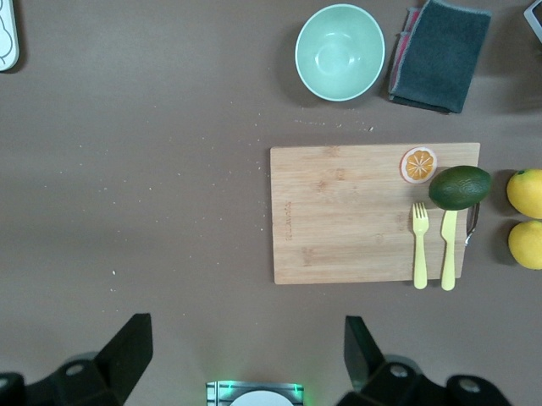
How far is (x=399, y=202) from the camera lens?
531 mm

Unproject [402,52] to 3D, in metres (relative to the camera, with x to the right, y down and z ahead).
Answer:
(0.190, -0.224, 0.477)

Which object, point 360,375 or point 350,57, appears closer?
point 360,375

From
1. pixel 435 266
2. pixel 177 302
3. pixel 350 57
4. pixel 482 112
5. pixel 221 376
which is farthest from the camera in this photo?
pixel 221 376

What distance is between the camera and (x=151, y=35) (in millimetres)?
477

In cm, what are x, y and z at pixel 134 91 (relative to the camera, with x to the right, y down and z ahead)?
(-21.2, -17.3, 49.9)

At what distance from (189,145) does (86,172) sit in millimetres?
176

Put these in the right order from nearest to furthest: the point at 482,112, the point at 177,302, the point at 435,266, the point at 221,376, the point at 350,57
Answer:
1. the point at 350,57
2. the point at 482,112
3. the point at 435,266
4. the point at 177,302
5. the point at 221,376

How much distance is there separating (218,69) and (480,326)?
0.659m

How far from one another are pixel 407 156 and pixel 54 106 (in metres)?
0.554

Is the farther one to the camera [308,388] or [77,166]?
[308,388]

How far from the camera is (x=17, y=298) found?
0.597 m

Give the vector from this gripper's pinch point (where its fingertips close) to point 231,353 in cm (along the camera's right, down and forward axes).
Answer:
(-7.0, 23.2, 47.1)

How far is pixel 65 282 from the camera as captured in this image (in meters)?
0.589

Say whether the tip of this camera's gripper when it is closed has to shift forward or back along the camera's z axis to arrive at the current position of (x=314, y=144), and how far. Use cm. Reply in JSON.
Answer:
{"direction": "forward", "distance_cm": 35.7}

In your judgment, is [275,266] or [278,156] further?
[275,266]

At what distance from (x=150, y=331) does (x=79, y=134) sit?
476mm

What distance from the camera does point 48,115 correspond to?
50.8 centimetres

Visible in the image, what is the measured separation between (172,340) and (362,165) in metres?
0.477

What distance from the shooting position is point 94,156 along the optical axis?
52.6 centimetres

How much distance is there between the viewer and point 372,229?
1.786 feet

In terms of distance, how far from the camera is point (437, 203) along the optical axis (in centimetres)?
49.6

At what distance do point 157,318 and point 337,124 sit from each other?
475 millimetres

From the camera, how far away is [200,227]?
561mm

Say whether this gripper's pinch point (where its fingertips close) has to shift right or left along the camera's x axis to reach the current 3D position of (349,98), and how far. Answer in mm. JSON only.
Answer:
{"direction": "right", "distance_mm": 117}

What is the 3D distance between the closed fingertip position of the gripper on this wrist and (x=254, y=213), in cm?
39.3

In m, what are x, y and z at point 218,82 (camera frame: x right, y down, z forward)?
(-0.083, -0.185, 0.496)
